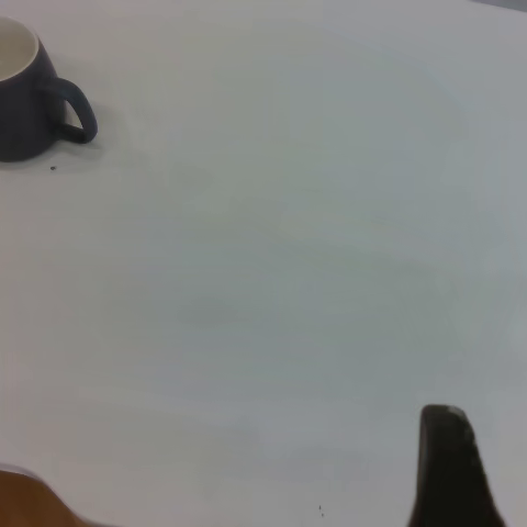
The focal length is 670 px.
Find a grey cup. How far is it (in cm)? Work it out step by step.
Location: (14, 99)
Edges: (34, 33), (34, 157)
Size in the image = 157 - 33 = 124 px
Real size: about 10.0 cm
Depth = focal length * real size / size in the image = 670 * 10.0 / 124 = 54.0 cm
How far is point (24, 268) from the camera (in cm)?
51.9
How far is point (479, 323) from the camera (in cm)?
53.5
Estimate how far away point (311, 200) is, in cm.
57.9
